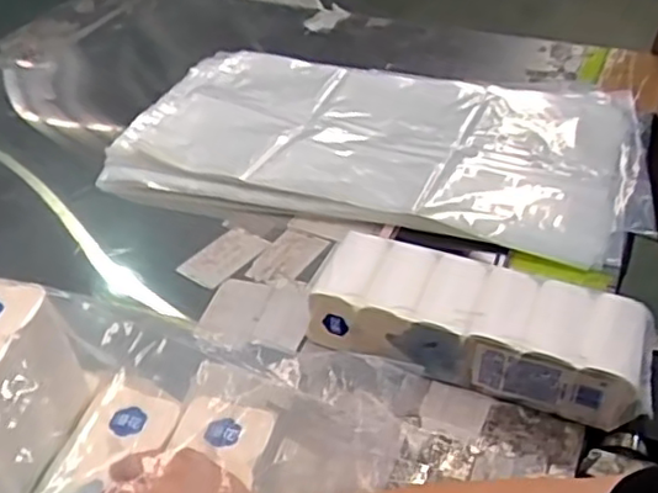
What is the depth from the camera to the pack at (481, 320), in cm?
89.9
